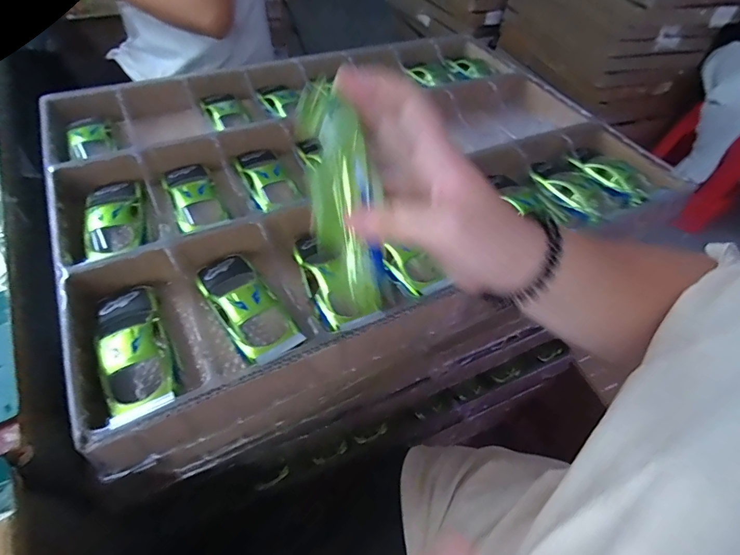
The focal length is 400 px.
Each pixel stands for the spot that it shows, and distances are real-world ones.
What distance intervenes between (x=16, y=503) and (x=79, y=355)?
93mm

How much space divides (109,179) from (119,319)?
195 mm

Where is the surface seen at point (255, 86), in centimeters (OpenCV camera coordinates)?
(-16.6, -27.7, 57.9)

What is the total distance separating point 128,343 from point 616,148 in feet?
1.98

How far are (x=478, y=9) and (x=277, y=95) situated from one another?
1.53 meters

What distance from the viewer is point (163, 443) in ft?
0.90

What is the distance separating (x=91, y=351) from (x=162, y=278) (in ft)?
0.31

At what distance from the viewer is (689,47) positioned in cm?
143.8

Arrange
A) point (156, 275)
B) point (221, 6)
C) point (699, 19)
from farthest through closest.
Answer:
point (699, 19), point (221, 6), point (156, 275)

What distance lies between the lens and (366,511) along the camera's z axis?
0.52 metres

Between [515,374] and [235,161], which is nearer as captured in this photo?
[235,161]

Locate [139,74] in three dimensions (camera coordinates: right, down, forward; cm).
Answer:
(-44.1, -38.7, 76.2)

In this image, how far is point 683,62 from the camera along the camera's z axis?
1.50m

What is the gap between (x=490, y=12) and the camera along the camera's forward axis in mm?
1782

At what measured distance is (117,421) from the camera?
26.2cm

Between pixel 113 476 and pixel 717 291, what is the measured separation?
16.81 inches

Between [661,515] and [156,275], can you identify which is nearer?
[661,515]

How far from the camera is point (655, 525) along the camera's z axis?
0.19 metres

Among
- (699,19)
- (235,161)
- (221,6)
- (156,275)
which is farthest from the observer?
(699,19)

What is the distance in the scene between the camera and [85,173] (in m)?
0.42

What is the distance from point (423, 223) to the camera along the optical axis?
0.22 metres

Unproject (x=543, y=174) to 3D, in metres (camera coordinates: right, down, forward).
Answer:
(0.219, -0.130, 0.503)
